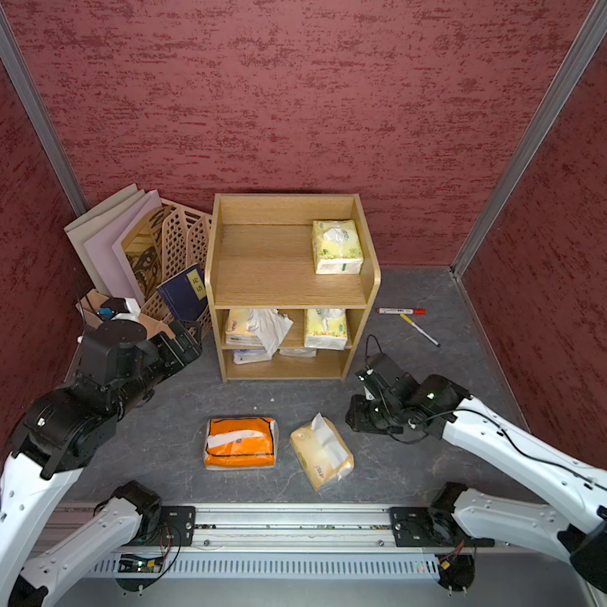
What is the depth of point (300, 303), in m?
0.72
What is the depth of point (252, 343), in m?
0.82
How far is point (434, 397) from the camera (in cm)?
53.8
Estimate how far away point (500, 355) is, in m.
1.06
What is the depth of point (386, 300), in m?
1.15
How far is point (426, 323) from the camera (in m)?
1.09
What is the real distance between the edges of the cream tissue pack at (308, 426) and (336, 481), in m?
0.12
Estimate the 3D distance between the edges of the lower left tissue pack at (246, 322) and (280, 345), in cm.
9.8
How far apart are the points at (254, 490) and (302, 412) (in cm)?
21.3
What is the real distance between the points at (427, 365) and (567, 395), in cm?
30.0
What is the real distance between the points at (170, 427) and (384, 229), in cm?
85.1
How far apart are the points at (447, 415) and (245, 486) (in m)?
0.49
